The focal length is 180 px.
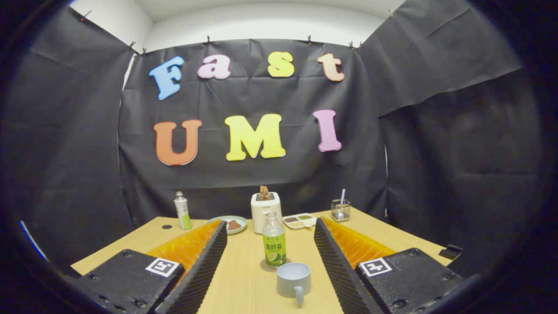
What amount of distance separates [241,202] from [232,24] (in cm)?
159.0

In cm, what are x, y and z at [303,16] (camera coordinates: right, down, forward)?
(25.6, -153.8, 120.9)

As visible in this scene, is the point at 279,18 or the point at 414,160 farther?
the point at 279,18

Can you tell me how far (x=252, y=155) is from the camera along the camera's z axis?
1030 millimetres

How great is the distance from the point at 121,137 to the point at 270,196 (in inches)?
39.70

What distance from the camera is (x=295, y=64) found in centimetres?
114.5

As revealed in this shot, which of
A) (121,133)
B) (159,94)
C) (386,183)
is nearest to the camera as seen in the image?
(121,133)

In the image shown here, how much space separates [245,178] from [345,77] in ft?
3.537

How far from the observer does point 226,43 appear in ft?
3.475

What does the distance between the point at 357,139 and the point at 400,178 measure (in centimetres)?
43.2

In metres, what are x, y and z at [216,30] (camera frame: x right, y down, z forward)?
(-0.498, -1.168, 1.060)

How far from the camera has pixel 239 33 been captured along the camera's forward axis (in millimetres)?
1094

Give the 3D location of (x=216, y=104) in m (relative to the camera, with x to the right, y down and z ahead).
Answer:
(-0.378, -0.361, 1.023)

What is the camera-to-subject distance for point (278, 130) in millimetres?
1070

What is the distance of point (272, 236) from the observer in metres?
0.428

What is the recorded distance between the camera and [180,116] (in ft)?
3.182

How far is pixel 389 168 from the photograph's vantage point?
1097 millimetres

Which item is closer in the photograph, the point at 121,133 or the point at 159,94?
the point at 121,133

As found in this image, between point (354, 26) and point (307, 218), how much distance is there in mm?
2019

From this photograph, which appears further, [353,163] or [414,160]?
[353,163]

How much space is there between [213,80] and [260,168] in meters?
0.714

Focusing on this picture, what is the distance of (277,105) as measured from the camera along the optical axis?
109.2 centimetres

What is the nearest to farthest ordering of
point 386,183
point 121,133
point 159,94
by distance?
point 121,133
point 159,94
point 386,183
